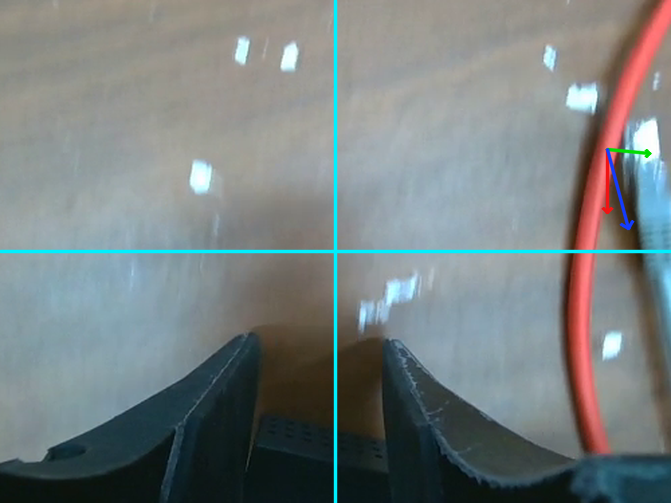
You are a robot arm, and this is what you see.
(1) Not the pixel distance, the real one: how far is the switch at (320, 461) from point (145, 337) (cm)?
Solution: 6.1 centimetres
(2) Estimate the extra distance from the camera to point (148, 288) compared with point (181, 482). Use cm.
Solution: 7.3 centimetres
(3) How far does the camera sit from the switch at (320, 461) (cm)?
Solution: 13.1 centimetres
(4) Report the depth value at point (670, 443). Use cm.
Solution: 16.1 centimetres
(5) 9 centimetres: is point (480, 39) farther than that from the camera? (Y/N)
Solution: Y
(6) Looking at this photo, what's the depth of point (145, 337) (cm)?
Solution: 15.0 centimetres
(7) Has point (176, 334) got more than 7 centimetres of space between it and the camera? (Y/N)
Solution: Y
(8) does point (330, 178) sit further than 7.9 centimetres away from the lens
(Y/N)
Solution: Y
